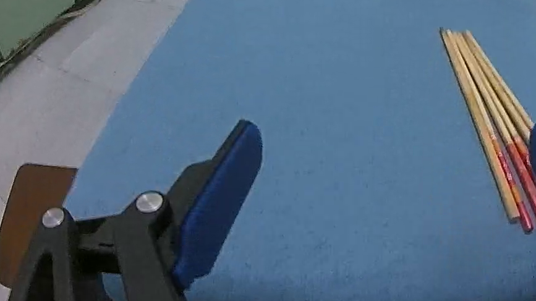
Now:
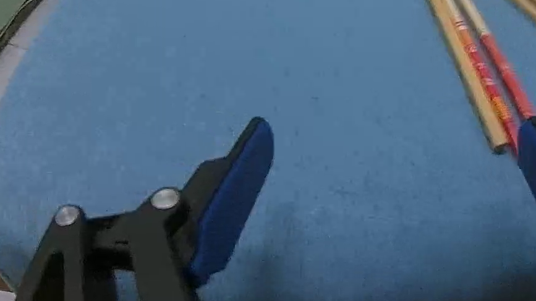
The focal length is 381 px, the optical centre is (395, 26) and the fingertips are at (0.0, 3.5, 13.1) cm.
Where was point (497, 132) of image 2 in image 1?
[513, 209]
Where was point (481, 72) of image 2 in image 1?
[505, 170]
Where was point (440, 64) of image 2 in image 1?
[475, 162]
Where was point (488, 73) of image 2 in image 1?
[510, 170]
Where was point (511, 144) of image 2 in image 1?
[521, 217]
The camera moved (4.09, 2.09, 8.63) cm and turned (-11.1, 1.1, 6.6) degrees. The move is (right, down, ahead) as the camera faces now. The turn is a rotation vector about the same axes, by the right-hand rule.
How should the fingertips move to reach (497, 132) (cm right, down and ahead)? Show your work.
Match in image 1: (513, 209)
Lens distortion: too large to triangulate
Estimated depth ≈ 15.9 cm
Right of the camera ≈ 4.5 cm
Down from the camera ≈ 4.7 cm
Offset = (right, down, depth) - fingertips = (4.5, 4.7, 15.9) - (0.0, 3.5, 13.1) = (4.5, 1.2, 2.8) cm
Is that point where the fingertips would close? no
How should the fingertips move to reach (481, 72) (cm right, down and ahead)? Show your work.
Match in image 1: (505, 170)
Lens distortion: too large to triangulate
Estimated depth ≈ 18.4 cm
Right of the camera = (x - centre x) · depth / focal length = (481 - 395) · 18.4 / 381 = 4.2 cm
Down from the camera = (y - centre y) · depth / focal length = (72 - 26) · 18.4 / 381 = 2.2 cm
Offset = (right, down, depth) - fingertips = (4.2, 2.2, 18.4) - (0.0, 3.5, 13.1) = (4.2, -1.3, 5.3) cm
Is that point where the fingertips would close? no
